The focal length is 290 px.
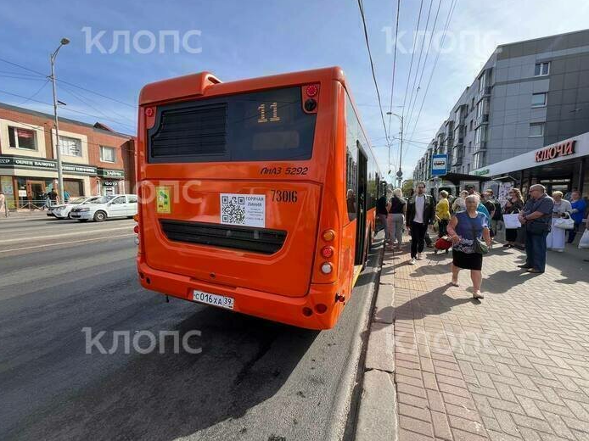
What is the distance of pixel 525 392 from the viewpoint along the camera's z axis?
269cm

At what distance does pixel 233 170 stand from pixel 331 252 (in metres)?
1.36

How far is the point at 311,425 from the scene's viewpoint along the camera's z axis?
2360 millimetres

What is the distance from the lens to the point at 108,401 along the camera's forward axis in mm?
2532

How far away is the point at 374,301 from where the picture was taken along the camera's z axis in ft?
16.4

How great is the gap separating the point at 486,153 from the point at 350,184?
43.0 m

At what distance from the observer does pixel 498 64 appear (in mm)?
35221

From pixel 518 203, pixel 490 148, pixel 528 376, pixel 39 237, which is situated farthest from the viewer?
pixel 490 148

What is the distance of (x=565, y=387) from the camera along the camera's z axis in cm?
275

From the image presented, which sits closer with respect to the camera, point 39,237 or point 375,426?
point 375,426

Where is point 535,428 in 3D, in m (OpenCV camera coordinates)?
(1.88, 1.63, 2.29)

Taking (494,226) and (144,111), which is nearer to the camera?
(144,111)

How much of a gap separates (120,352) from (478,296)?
5321 millimetres

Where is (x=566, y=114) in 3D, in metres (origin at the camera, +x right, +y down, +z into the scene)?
(30.18, -11.83, 32.28)

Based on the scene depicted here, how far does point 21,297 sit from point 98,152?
30.5m

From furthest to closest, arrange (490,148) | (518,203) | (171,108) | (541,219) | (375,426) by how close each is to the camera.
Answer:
(490,148), (518,203), (541,219), (171,108), (375,426)

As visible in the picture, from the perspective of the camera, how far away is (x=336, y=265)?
2.87 meters

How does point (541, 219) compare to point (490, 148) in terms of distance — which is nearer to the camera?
point (541, 219)

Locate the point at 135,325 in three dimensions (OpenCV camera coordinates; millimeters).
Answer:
(-2187, 1439, 3961)

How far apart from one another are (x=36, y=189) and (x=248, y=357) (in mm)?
31132

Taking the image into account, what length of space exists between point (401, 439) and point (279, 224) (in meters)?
2.02

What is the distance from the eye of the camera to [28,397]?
101 inches

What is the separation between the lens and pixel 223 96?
10.4 ft
